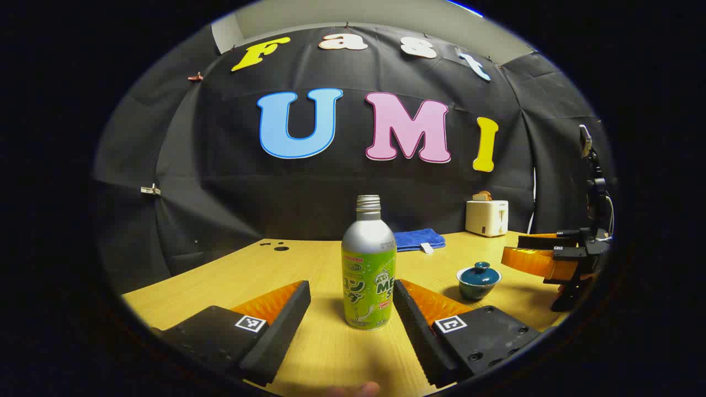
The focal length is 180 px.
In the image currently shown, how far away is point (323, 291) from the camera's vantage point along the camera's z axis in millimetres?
303

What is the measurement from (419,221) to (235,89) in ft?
3.424

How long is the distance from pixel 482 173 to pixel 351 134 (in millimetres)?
648

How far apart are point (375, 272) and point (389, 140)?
537 mm

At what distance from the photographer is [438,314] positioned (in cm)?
8.1

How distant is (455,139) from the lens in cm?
60.9

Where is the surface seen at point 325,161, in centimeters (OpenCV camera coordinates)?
(-8.8, -15.7, 59.0)

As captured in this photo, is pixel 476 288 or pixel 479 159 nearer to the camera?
pixel 476 288

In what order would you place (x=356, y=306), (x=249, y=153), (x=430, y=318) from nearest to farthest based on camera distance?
(x=430, y=318)
(x=356, y=306)
(x=249, y=153)

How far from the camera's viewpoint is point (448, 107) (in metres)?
0.567

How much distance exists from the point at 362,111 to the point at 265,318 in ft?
2.164

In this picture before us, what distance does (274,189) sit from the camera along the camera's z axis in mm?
600

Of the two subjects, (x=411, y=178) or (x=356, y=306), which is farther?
(x=411, y=178)

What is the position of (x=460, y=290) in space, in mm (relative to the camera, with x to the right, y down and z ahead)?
(177, 164, 213)

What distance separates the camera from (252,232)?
644 mm

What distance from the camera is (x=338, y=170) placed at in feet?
1.977

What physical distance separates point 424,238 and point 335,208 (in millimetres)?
354

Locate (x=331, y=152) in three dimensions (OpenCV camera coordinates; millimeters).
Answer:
(-69, -193, 582)

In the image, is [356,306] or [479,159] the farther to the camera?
[479,159]

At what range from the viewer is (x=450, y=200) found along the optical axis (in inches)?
26.87

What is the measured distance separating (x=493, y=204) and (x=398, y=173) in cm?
44.6

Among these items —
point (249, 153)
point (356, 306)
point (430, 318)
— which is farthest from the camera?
point (249, 153)

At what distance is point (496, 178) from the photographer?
0.674 meters
